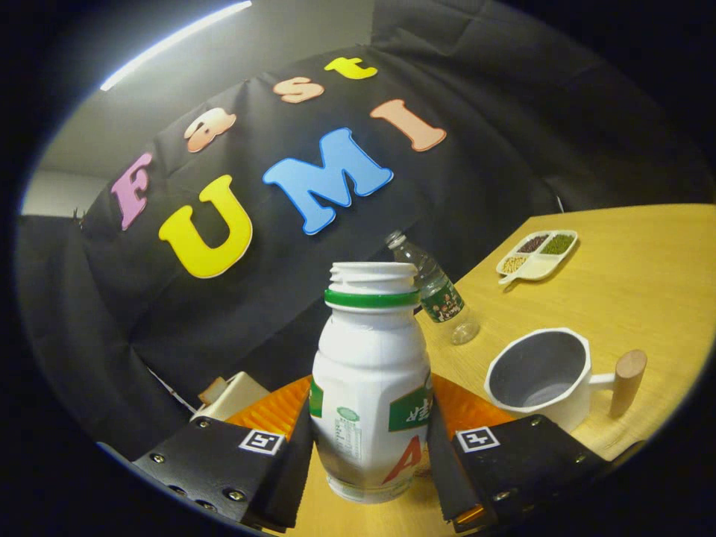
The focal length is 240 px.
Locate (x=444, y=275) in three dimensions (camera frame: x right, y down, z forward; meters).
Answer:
(0.115, 0.010, 0.310)

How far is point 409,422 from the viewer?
0.273ft

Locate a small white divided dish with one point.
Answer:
(536,253)

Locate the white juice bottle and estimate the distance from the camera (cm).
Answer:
(371, 388), 8.3 cm

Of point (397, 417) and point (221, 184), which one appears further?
point (221, 184)

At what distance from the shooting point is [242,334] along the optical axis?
2.154ft

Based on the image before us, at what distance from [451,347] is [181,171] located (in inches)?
40.76

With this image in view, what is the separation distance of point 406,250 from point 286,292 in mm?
469

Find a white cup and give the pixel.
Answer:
(538, 373)

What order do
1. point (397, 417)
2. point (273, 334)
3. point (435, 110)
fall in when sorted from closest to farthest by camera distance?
point (397, 417) < point (273, 334) < point (435, 110)

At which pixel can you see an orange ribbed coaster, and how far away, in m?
[277,410], 0.091 m

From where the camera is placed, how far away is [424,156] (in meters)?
0.765

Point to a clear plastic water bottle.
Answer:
(438, 291)

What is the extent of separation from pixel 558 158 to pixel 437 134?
50.3cm

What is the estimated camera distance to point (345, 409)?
8.4 centimetres

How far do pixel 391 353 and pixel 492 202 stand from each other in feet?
2.959

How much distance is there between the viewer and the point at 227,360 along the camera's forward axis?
2.110ft

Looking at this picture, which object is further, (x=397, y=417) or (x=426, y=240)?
(x=426, y=240)

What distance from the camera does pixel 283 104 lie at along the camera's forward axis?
72.7cm

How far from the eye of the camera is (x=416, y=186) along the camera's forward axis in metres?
0.753

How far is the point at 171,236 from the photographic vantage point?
0.646 meters

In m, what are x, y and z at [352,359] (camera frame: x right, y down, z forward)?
(-0.003, 0.040, 0.088)

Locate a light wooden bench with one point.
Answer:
[651, 276]
